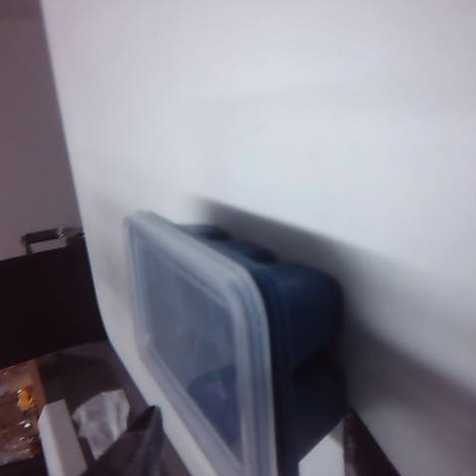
Tell me how far the end effector's fingertips are from the lid at 192,338. Tell me briefly. Looks like 2.4 in.
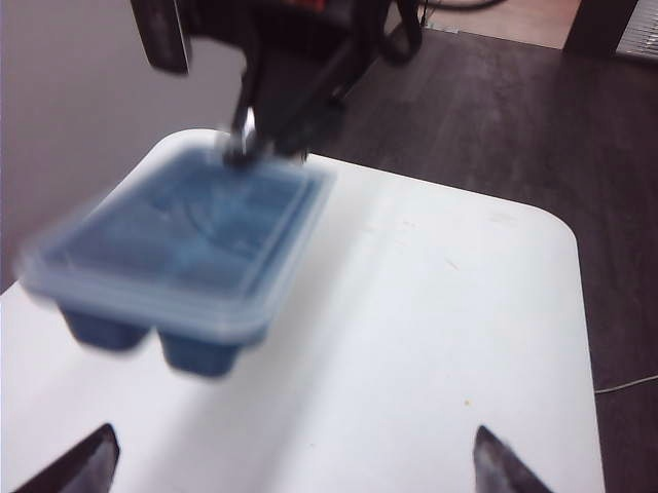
Tell me how far the end effector's fingertips are from the tray at 185,257. Tell me briefly. Looks like 3.6 in.
